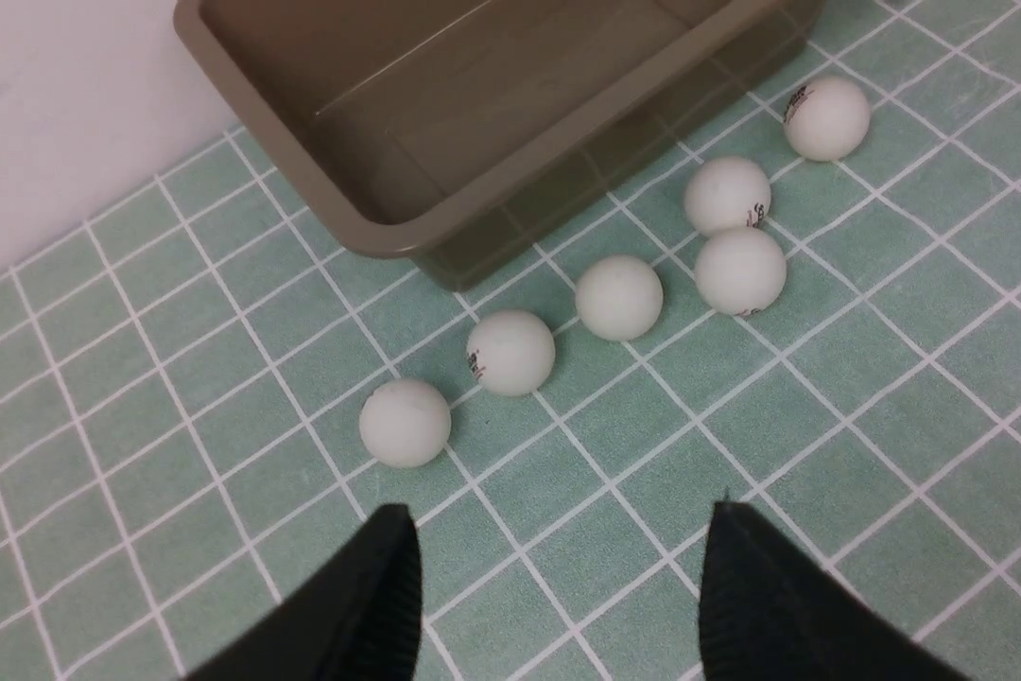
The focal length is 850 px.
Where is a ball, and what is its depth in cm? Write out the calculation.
Position in the image: (825, 124)
Edges: (784, 118), (870, 118)
Apparent size = 870 - 784 = 86 px
Real size ≈ 4.0 cm
Depth = focal length · real size / apparent size = 850 · 4.0 / 86 = 39.5 cm
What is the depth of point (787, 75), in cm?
46.4
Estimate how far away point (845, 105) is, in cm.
40.5
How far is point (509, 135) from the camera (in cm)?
47.7
